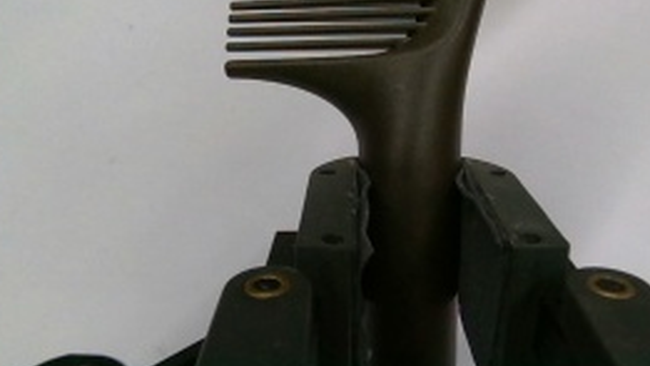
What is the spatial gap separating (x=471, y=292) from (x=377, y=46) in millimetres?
44

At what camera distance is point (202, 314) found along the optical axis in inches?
6.48

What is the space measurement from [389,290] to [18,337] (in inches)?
4.98

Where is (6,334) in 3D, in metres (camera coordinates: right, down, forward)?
(-0.093, 0.045, 0.165)

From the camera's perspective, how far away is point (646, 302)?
0.065 m

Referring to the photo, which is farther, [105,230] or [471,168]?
[105,230]

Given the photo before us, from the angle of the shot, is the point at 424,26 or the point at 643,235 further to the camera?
the point at 643,235

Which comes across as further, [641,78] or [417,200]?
[641,78]

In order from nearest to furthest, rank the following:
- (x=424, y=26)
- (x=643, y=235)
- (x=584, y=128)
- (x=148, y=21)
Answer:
(x=424, y=26) → (x=643, y=235) → (x=584, y=128) → (x=148, y=21)

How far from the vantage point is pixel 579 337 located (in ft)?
0.211

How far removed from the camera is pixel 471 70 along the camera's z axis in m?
0.210

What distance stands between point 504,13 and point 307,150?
4.22 inches

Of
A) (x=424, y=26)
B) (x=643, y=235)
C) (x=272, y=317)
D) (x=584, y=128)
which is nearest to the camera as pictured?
(x=272, y=317)

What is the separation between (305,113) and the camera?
20.3 centimetres

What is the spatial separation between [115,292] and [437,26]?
13.1cm

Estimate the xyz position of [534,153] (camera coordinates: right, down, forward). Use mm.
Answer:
(75, -11, 189)

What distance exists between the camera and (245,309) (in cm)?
6.7

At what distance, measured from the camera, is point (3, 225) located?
0.185m

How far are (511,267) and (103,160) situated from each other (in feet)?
0.532

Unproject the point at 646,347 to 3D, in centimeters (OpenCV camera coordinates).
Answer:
(3.6, 1.9, 5.7)

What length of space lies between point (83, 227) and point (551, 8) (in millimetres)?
202

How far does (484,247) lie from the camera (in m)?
0.082

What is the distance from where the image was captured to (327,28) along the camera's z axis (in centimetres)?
9.0
